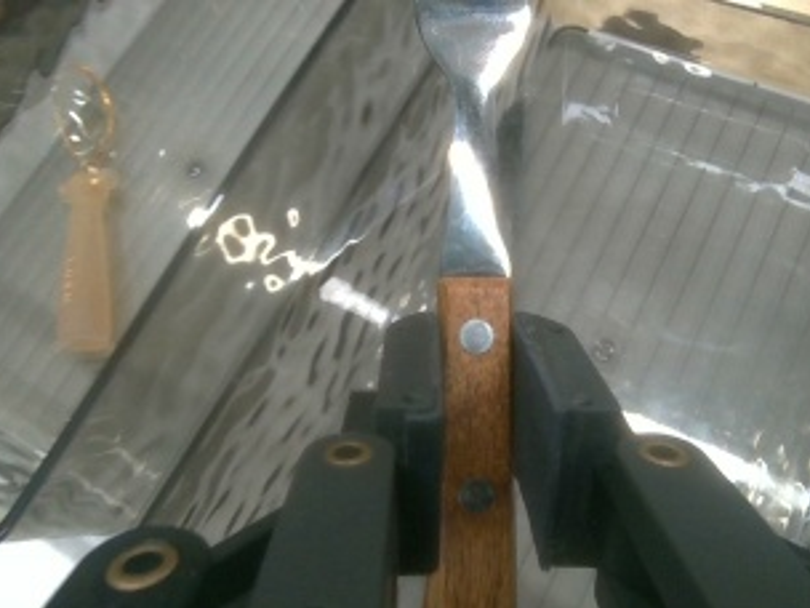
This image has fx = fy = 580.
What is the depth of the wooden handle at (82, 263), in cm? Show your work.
True span ≈ 1.5 cm
Endpoints: (66, 263), (108, 264)
Span in pixels = sqrt((108 - 66)^2 + (264 - 263)^2) = 42 px
Distance = focal length * true span / span in pixels = 580 * 1.5 / 42 = 20.7 cm
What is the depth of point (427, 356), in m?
0.08
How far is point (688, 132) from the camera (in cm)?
22.6
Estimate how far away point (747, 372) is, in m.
0.20
